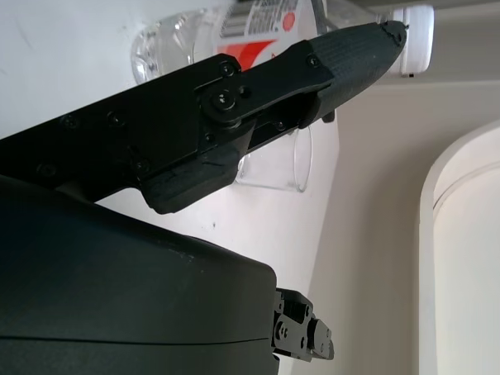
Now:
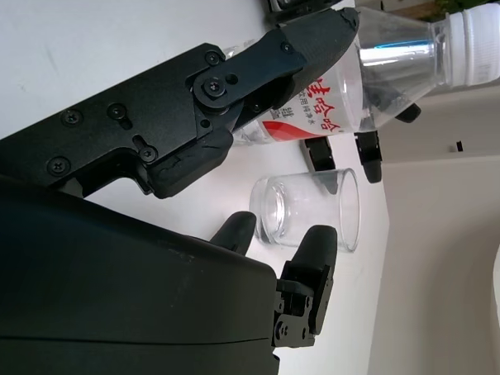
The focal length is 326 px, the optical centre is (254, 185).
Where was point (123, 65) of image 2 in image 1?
[91, 33]
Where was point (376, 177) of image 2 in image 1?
[330, 118]
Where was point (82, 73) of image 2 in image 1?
[54, 48]
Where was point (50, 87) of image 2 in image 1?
[27, 67]
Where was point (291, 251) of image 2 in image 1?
[250, 188]
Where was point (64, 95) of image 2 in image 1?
[41, 73]
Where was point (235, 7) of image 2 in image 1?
out of view
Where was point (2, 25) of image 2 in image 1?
out of view
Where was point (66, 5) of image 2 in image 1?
out of view
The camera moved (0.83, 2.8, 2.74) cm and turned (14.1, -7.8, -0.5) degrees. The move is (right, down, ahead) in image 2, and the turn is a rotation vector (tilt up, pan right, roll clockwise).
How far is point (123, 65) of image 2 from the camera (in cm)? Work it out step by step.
In image 1: (91, 33)
Lens distortion: small
Without the rotation = (91, 33) rotated by (-14.1, 7.8, 0.5) degrees = (154, 127)
Parallax in y = 127 - 65 = 62 px
Pixels from centre = 127 - 185 = -58 px
Depth = (focal length · move down - pixels from centre · move ahead) / parallax = (326 · 2.8 - (-58) · 2.74) / 62 = (912.8 - (-158.92)) / 62 = 1071.72 / 62 = 17.3 cm
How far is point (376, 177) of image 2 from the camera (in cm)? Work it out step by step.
In image 1: (330, 118)
Lens distortion: small
Without the rotation = (330, 118) rotated by (-14.1, 7.8, 0.5) degrees = (377, 199)
Parallax in y = 199 - 177 = 22 px
Pixels from centre = 199 - 185 = 14 px
Depth = (focal length · move down - pixels from centre · move ahead) / parallax = (326 · 2.8 - 14 · 2.74) / 22 = (912.8 - 38.36) / 22 = 874.44 / 22 = 39.7 cm
